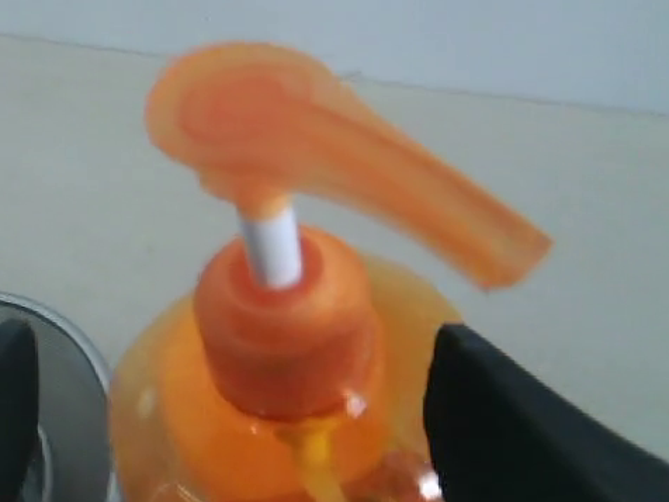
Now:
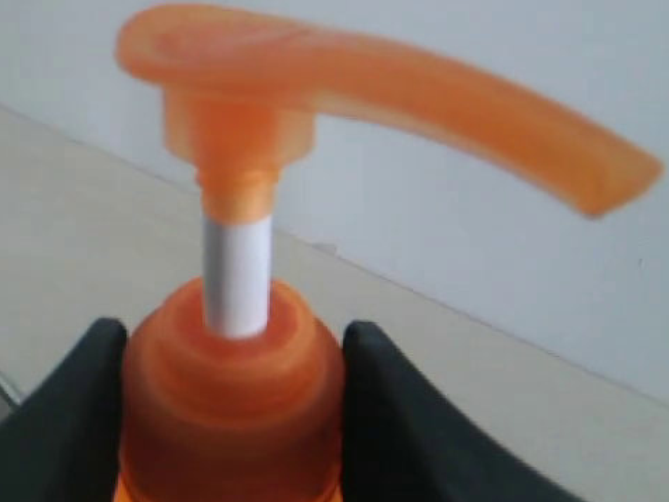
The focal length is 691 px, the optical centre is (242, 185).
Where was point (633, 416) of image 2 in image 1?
out of view
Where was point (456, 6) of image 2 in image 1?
out of view
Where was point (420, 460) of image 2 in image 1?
on the gripper
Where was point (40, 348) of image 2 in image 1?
[96, 258]
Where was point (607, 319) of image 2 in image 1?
[650, 50]
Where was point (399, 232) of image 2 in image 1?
[410, 31]
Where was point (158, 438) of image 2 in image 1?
moved
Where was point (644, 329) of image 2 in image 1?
out of view
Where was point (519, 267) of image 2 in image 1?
[542, 27]
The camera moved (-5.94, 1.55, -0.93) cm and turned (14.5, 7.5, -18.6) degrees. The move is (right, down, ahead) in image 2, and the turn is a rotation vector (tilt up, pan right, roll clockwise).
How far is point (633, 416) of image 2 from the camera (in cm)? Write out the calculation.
Match in image 1: out of view, so can't triangulate
Depth by eye ≈ 50.9 cm
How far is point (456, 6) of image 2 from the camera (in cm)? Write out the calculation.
Match in image 1: out of view, so can't triangulate
Depth by eye ≈ 44.6 cm
